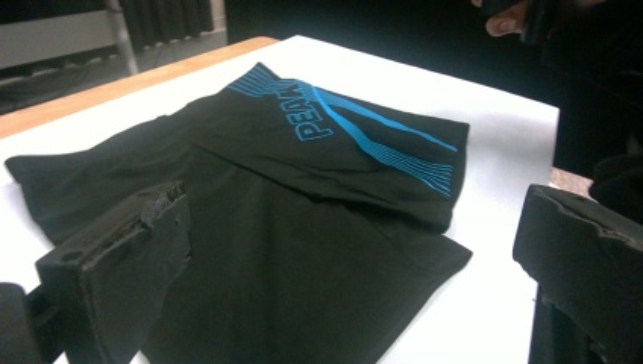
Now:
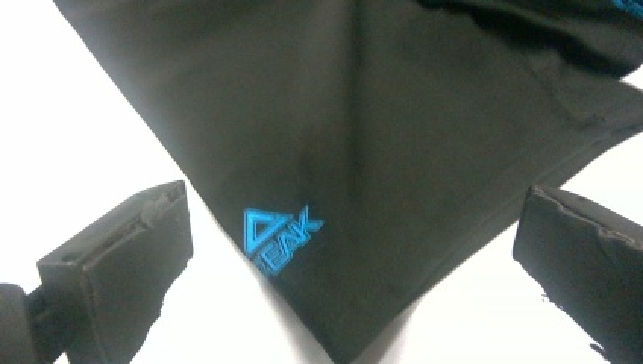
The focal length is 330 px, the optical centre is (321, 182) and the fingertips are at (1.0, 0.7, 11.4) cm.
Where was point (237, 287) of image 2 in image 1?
out of view
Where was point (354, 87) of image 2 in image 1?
[268, 265]
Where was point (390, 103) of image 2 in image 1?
[294, 274]
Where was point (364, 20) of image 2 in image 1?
[274, 215]
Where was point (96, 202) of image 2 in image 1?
out of view
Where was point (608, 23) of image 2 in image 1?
[426, 201]
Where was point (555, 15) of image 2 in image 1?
[395, 201]
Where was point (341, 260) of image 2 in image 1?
out of view
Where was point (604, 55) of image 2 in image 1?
[427, 221]
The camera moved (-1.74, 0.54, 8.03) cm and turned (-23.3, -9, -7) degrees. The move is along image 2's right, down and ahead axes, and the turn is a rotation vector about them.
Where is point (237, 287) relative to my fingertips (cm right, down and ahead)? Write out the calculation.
Match in image 1: out of view, so can't triangulate
Estimated depth ~ 12.4 cm
Right of the camera = (x - centre x) * depth / focal length = (237 - 321) * 12.4 / 330 = -3.2 cm
Down from the camera = (y - centre y) * depth / focal length = (287 - 182) * 12.4 / 330 = 3.9 cm
From the fingertips = (right, down, depth) - fingertips = (-3.2, 3.9, 12.4) - (1.0, 0.7, 11.4) = (-4.2, 3.2, 1.0) cm
Is that point where the fingertips would close? no
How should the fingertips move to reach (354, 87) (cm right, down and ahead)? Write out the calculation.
Match in image 1: (268, 265)
Lens distortion: small
Corrected for the turn = (268, 265) rotated by (23.3, 9, 7) degrees = (320, 125)
Parallax in y = 125 - 87 = 38 px
Pixels from centre = 125 - 182 = -57 px
Depth = (focal length * move down - pixels from centre * move ahead) / parallax = (330 * 0.54 - (-57) * 8.03) / 38 = (178.2 - (-457.71)) / 38 = 635.91 / 38 = 16.7 cm
Right of the camera = (x - centre x) * depth / focal length = (354 - 321) * 16.7 / 330 = 1.7 cm
Down from the camera = (y - centre y) * depth / focal length = (87 - 182) * 16.7 / 330 = -4.8 cm
From the fingertips = (right, down, depth) - fingertips = (1.7, -4.8, 16.7) - (1.0, 0.7, 11.4) = (0.7, -5.5, 5.3) cm
Is that point where the fingertips would close? no
